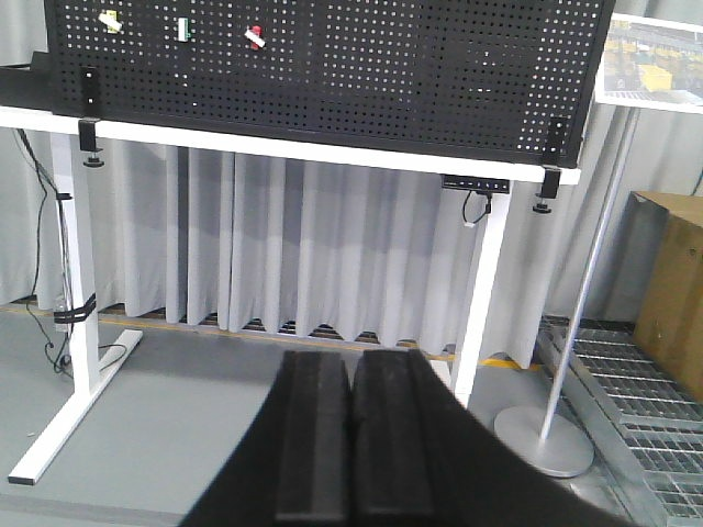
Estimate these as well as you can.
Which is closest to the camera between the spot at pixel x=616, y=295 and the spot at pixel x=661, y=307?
spot at pixel x=661, y=307
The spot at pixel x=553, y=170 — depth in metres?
1.04
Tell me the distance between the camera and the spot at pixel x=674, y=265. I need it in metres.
1.64
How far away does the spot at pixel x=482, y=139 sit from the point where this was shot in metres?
1.05
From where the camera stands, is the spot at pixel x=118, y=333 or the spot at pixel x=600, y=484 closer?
spot at pixel x=600, y=484
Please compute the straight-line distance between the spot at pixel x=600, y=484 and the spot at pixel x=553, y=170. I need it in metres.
0.93
